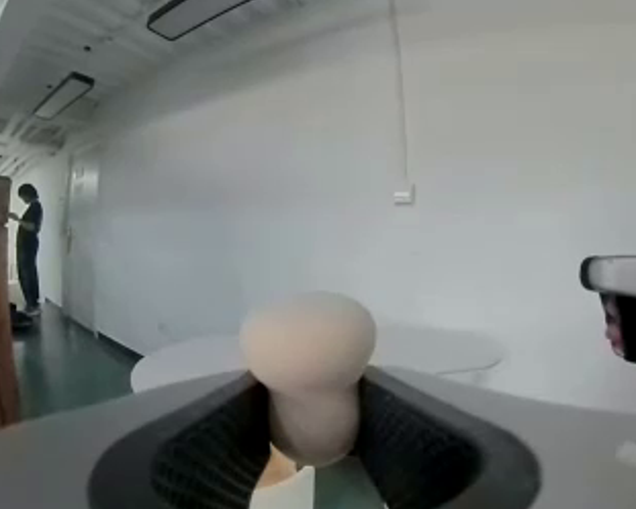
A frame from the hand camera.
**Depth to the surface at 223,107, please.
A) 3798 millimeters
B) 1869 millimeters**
B) 1869 millimeters

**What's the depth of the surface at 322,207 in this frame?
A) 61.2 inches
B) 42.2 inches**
A) 61.2 inches

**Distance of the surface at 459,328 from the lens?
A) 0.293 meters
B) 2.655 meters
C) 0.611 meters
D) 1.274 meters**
D) 1.274 meters

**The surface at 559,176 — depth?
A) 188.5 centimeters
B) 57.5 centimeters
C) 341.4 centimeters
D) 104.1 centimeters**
D) 104.1 centimeters

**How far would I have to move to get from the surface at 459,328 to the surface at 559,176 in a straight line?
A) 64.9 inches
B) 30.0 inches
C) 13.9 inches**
B) 30.0 inches

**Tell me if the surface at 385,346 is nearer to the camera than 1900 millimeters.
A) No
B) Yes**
B) Yes

